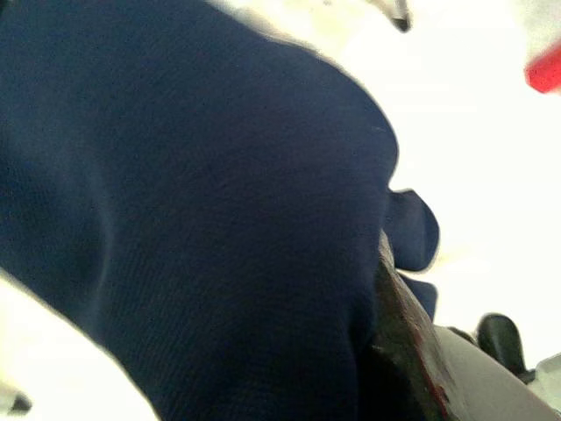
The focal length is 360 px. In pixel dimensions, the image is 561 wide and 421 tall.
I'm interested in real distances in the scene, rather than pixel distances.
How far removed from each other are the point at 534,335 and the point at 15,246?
0.793 meters

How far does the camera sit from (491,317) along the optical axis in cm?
65.1

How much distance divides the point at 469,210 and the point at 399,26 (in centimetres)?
38.8

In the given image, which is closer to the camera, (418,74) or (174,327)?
(174,327)

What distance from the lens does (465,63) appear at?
69.5 centimetres

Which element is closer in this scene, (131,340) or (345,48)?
(131,340)

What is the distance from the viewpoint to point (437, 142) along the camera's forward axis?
0.684 m

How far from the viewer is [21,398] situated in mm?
701

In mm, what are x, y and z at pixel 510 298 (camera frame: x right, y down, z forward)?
(408, 160, 652)

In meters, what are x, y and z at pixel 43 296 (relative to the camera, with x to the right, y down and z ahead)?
(-0.053, 0.018, 0.076)

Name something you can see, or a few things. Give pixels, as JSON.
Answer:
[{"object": "navy garment", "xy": [194, 220]}]

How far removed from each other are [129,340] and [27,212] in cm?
3.7

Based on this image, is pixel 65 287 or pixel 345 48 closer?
pixel 65 287

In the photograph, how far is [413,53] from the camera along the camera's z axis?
0.700 meters

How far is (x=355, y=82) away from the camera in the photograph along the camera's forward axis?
80 millimetres

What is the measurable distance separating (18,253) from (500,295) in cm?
74.6

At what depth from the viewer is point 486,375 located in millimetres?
71

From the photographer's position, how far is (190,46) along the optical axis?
0.060 m
